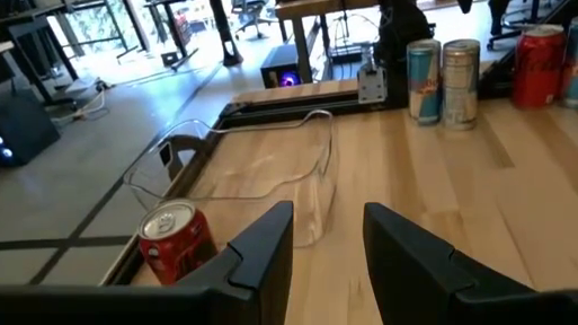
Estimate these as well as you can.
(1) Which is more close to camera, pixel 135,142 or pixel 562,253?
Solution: Pixel 562,253.
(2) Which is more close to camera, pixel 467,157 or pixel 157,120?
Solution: Pixel 467,157.
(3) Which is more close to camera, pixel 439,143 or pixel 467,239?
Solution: Pixel 467,239.
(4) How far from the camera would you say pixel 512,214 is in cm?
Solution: 41.7 cm.
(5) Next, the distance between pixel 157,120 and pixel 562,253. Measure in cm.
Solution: 314.8 cm.
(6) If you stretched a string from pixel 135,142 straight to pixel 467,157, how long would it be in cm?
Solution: 272.3 cm.
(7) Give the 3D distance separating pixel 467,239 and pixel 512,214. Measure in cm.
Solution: 6.8 cm.
